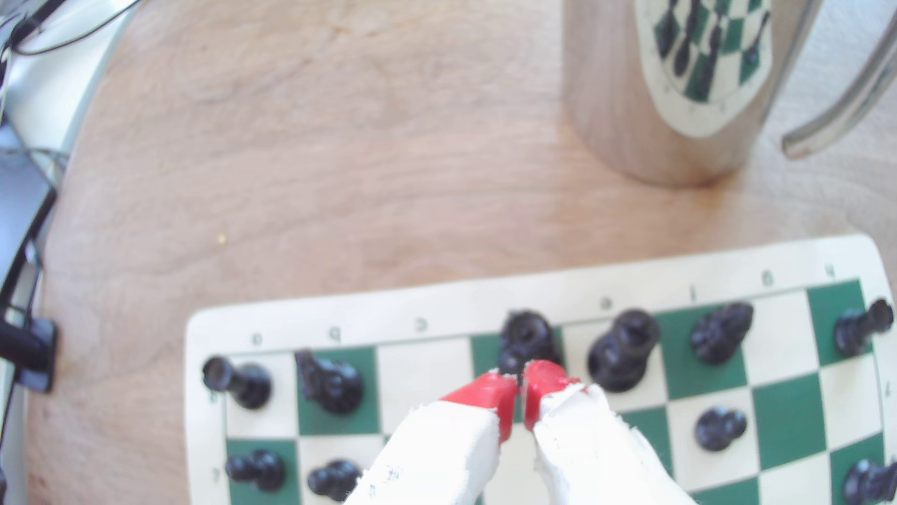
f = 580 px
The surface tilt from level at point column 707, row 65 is 89°.
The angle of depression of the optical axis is 66°.
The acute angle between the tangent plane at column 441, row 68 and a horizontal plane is 0°.
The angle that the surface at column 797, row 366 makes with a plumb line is 89°.
